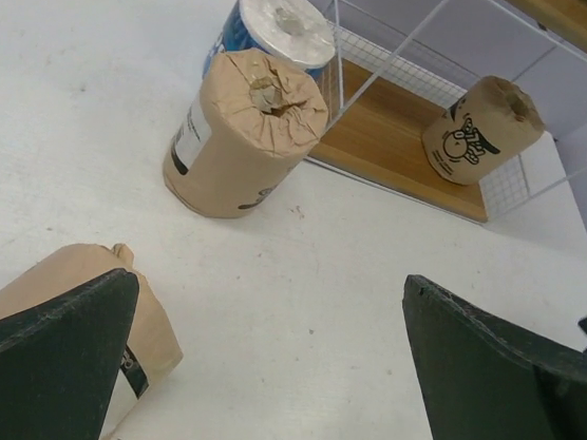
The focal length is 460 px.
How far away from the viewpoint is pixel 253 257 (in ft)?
1.418

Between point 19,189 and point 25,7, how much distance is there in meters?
0.197

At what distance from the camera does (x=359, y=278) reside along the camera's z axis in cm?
48.7

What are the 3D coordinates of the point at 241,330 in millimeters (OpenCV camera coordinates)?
(-45, 96, 393)

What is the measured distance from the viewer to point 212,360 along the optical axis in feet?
1.207

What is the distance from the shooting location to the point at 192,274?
0.393m

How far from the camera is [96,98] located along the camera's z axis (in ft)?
1.389

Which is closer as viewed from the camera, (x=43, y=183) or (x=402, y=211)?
(x=43, y=183)

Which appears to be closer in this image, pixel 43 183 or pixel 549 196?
pixel 43 183

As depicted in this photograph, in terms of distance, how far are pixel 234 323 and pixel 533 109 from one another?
0.470 metres

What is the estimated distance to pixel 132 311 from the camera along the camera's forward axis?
5.75 inches

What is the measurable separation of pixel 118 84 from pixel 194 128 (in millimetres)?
134

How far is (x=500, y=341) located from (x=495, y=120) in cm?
52.0

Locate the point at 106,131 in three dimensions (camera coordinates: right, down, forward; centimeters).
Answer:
(-17.1, -8.1, 41.3)

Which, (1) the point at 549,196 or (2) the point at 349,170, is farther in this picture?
(1) the point at 549,196

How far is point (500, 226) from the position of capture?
669 mm

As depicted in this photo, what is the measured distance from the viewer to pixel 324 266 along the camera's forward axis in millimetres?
472

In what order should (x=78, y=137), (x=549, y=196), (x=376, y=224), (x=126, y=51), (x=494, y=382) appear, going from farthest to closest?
(x=549, y=196) → (x=376, y=224) → (x=126, y=51) → (x=78, y=137) → (x=494, y=382)

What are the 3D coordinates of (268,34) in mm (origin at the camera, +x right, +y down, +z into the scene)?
(-23, -171, 425)

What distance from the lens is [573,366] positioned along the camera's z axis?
0.076 metres

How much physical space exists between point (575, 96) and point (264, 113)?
2.344 feet

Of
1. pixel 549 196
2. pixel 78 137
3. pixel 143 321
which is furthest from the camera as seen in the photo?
pixel 549 196

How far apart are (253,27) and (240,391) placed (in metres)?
0.320
